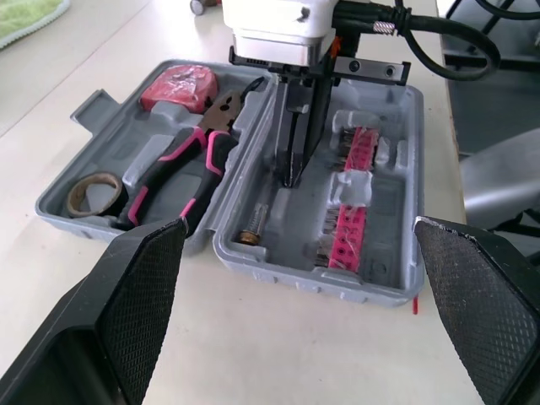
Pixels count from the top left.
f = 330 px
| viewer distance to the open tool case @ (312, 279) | 18.1 cm |
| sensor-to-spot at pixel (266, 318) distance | 18.8 cm |
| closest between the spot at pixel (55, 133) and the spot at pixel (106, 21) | The spot at pixel (55, 133) |
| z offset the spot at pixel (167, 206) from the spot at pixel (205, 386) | 6.3 cm |
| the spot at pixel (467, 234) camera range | 7.9 cm |
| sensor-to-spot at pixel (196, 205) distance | 22.1 cm |
